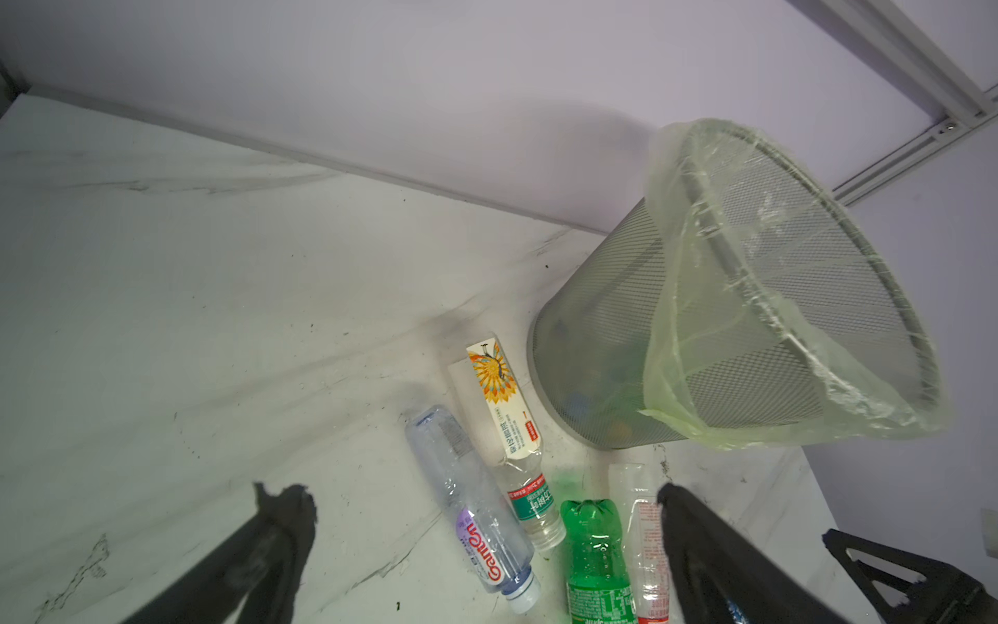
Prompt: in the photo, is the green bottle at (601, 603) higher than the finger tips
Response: No.

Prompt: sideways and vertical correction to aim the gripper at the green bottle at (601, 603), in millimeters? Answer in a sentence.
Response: Centering the claw on the green bottle means moving it 100 millimetres to the right and 283 millimetres down.

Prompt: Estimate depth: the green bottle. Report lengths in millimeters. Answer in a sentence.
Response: By my estimate, the green bottle is 320 millimetres from the camera.

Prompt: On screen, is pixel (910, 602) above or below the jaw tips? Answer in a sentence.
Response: Pixel (910, 602) appears below the jaw tips in the frame.

